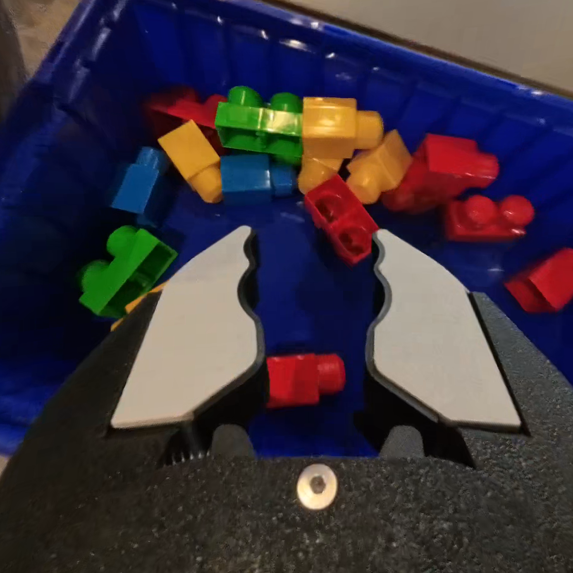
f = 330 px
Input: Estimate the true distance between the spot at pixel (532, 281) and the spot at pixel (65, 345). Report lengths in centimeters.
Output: 35.3 centimeters
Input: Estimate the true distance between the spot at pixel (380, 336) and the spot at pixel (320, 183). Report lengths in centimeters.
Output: 20.4 centimeters
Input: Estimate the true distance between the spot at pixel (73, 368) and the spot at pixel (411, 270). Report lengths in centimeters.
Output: 23.6 centimeters
